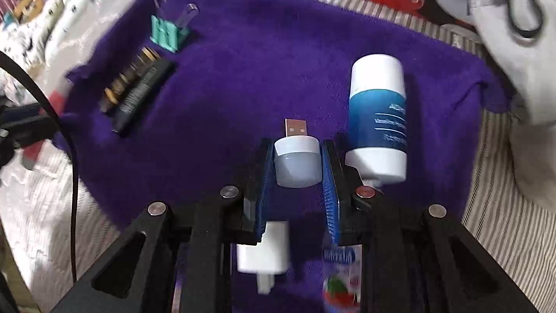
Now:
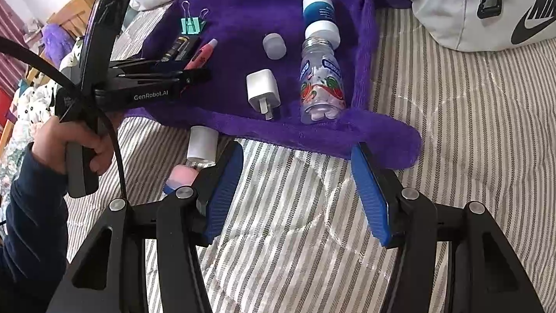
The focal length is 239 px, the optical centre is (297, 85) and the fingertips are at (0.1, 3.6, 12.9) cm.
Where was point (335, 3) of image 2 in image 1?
[408, 85]
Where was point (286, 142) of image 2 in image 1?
out of view
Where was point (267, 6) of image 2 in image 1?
[294, 36]
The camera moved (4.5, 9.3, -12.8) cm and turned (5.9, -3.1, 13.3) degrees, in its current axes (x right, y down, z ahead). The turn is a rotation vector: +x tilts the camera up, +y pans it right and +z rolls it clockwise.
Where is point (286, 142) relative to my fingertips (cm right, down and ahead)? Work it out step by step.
Same point in image 1: out of view, so can't triangulate
Depth ~ 18.5 cm
Right of the camera = (x - centre x) * depth / focal length = (286 - 297) * 18.5 / 239 = -0.9 cm
Down from the camera = (y - centre y) * depth / focal length = (142 - 85) * 18.5 / 239 = 4.4 cm
From the fingertips = (right, down, depth) - fingertips = (-0.9, 4.4, 18.5) - (0.1, 3.6, 12.9) = (-1.0, 0.8, 5.6) cm
Would closing now pinch that exact spot? no
